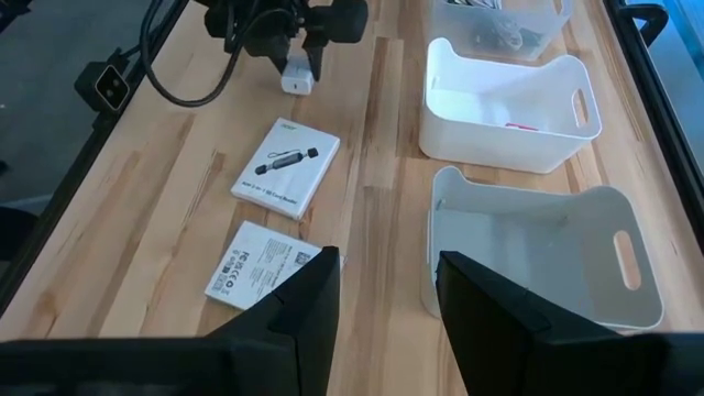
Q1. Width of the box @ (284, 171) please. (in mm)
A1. 86

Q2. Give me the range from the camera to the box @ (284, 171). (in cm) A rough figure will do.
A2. 41

